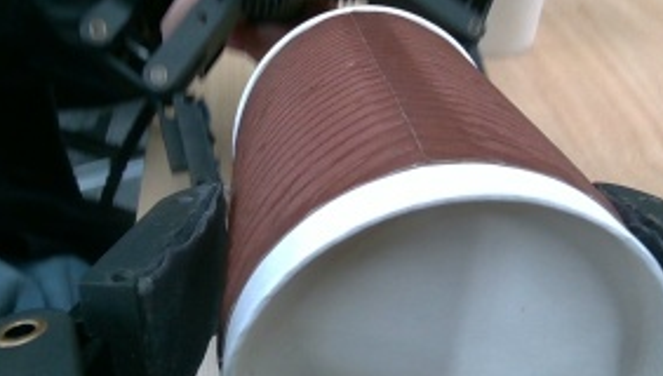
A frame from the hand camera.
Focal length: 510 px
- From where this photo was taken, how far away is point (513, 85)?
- 34.2 cm
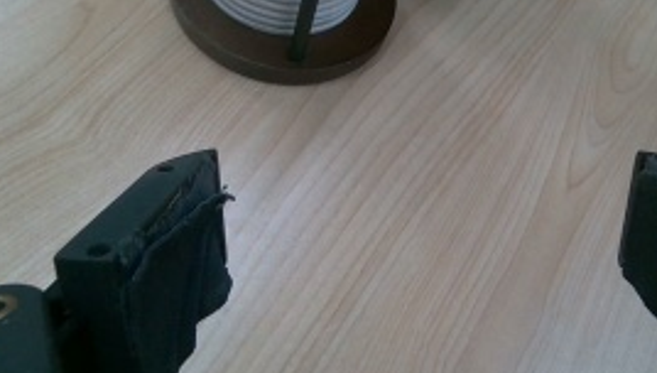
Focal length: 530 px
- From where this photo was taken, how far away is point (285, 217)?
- 21.2 cm
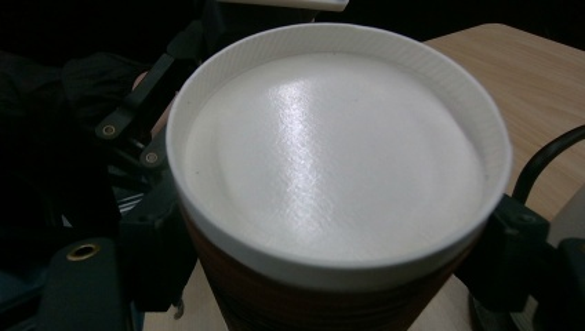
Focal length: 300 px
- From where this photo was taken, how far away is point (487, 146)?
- 7.2 cm
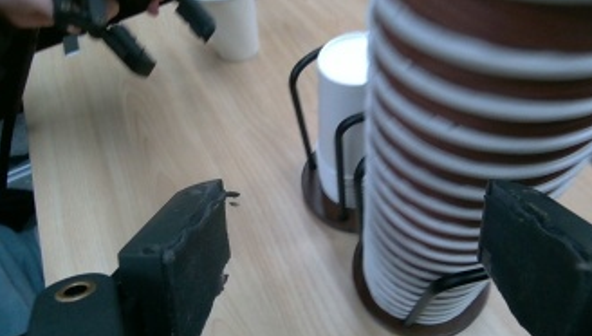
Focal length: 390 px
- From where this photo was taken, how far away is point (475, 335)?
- 27.8 cm
